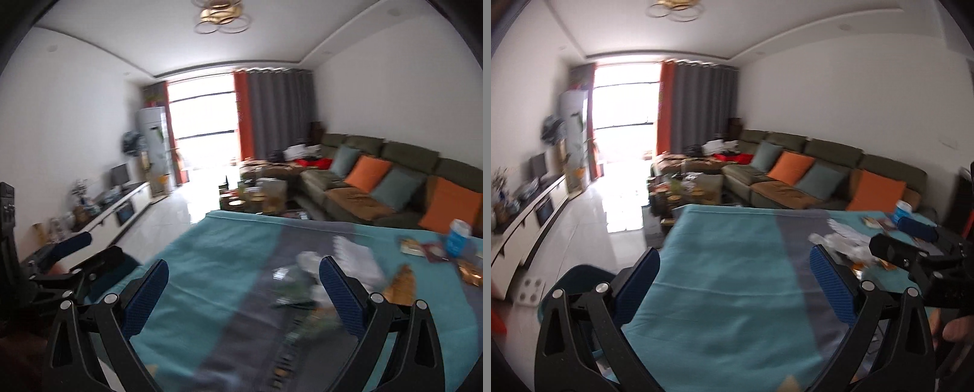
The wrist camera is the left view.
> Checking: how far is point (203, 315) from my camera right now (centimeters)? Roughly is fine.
It's roughly 22 cm from the lens.
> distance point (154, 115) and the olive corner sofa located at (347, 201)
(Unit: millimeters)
Approximately 3365 mm.
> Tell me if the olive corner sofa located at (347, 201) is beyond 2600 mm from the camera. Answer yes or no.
No
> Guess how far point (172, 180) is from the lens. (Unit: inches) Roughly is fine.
Its depth is about 137 in.
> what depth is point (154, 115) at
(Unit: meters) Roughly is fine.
2.85 m.
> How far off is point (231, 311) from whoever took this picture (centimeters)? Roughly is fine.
Around 23 cm.
